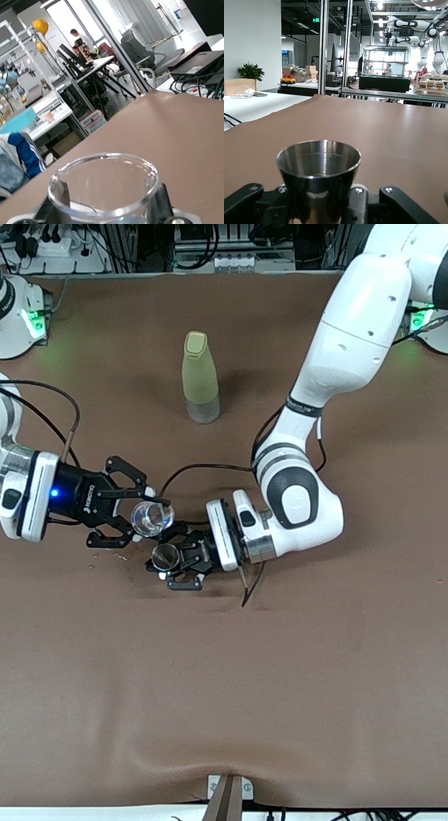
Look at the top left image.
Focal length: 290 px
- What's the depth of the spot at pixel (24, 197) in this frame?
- 126.7 cm
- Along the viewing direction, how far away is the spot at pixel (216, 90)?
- 97.5 cm
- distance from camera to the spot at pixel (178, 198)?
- 64.5 cm
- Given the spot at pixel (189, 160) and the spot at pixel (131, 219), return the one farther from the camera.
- The spot at pixel (189, 160)
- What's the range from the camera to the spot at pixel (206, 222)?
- 53.8 cm
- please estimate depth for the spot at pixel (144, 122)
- 115.1 cm
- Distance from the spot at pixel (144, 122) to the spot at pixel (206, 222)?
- 63.5 cm
